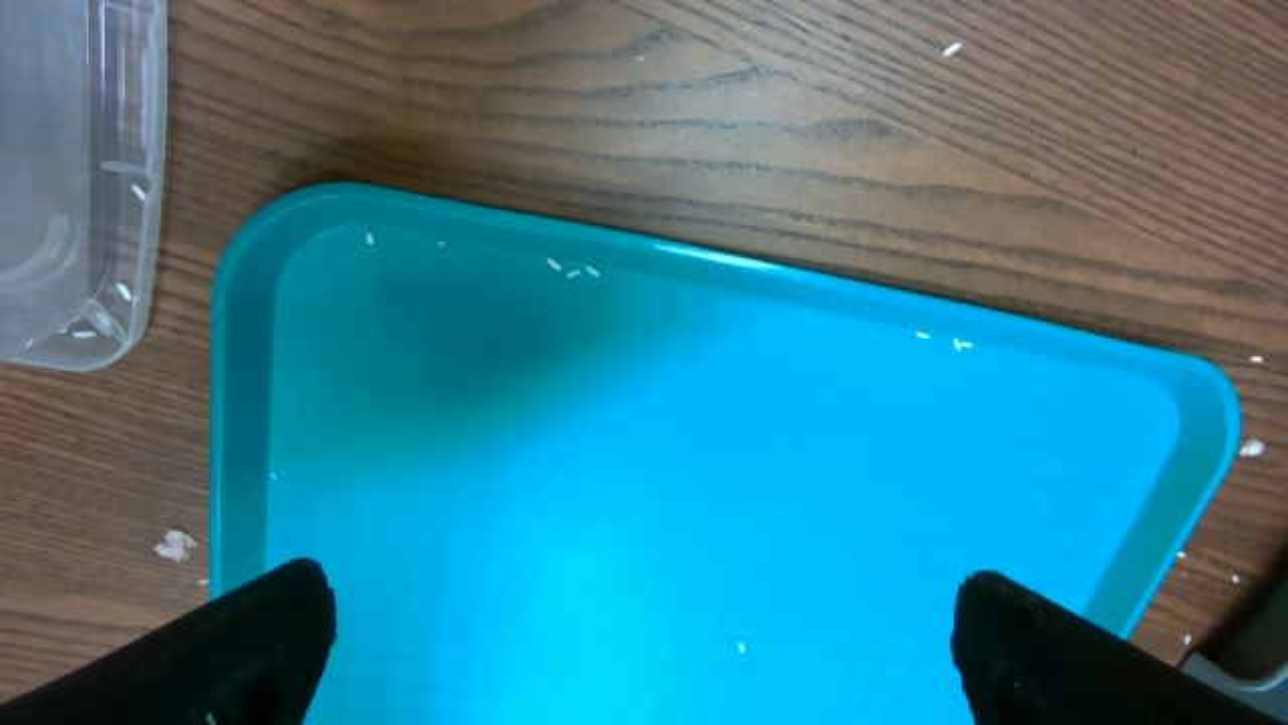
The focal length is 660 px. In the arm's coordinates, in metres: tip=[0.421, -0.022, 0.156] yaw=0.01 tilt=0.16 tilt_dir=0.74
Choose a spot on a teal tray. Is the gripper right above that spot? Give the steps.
Teal tray: at (651, 476)
Where the gripper would land: (591, 309)
Error right in the picture: about 0.023 m
Error up in the picture: about -0.072 m
Picture right, in the arm's axes = (cos(yaw), sin(yaw)) = (cos(0.01), sin(0.01)) = (1.000, 0.010)
Picture up, in the arm's axes = (-sin(yaw), cos(yaw)) = (-0.010, 1.000)
Move = error right * picture right + error up * picture up = 0.023 * (1.000, 0.010) + (-0.072) * (-0.010, 1.000) = (0.024, -0.072) m
Target = tip + move = (0.421, -0.022) + (0.024, -0.072) = (0.445, -0.094) m
Length of the move = sqrt(0.024^2 + (-0.072)^2) = 0.076 m
Lined up (within 0.02 m)? 0.076 >= 0.02, so no
